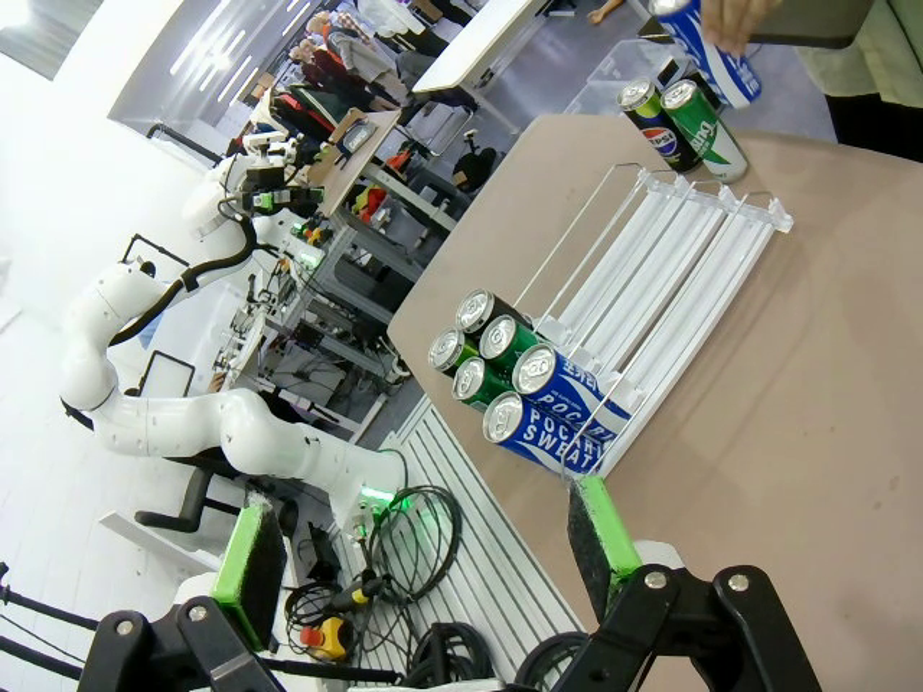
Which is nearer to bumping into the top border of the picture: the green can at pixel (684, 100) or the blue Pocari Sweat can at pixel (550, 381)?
The green can
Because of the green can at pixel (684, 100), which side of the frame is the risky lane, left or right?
Right
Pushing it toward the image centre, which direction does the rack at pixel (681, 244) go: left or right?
Left
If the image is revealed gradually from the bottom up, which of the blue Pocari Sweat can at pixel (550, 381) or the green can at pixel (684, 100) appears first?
The blue Pocari Sweat can
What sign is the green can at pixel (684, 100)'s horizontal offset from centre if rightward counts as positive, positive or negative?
Positive
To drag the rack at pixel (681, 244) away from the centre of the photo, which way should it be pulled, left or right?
Right
